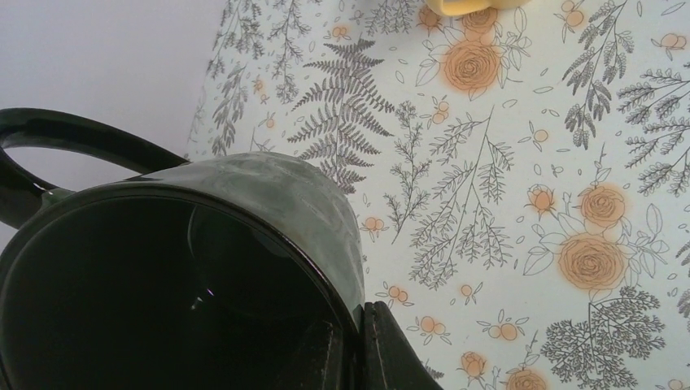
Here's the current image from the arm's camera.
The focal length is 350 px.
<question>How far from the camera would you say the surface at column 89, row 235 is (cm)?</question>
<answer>10.2cm.</answer>
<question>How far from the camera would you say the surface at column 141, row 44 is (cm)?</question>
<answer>30.5cm.</answer>
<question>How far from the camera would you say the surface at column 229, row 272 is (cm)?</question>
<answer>15.3cm.</answer>
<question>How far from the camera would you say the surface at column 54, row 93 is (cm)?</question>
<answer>25.9cm.</answer>
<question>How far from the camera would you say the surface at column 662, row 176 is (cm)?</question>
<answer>23.7cm.</answer>
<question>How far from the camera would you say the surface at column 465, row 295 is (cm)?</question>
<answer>27.9cm.</answer>
